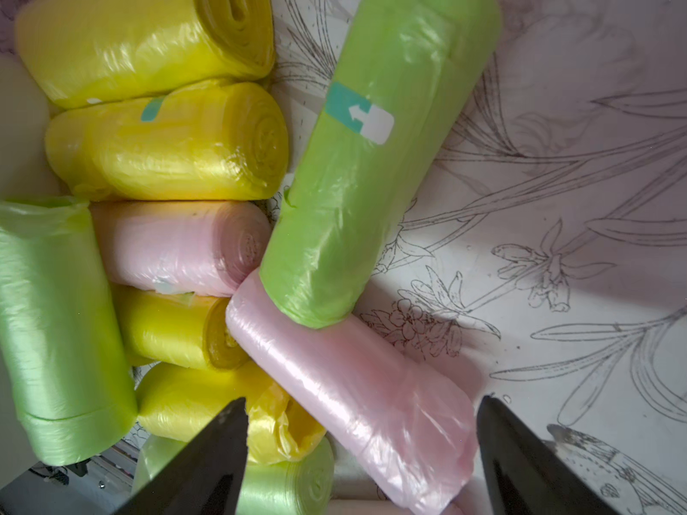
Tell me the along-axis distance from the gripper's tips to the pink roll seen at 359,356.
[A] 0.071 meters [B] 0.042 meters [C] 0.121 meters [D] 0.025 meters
[B] 0.042 meters
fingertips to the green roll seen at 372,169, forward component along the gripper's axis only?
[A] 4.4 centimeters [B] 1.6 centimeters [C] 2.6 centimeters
[A] 4.4 centimeters
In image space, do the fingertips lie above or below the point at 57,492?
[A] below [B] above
[B] above
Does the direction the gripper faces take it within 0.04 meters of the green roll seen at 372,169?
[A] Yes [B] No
[B] No
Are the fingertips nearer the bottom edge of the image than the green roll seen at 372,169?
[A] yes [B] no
[A] yes
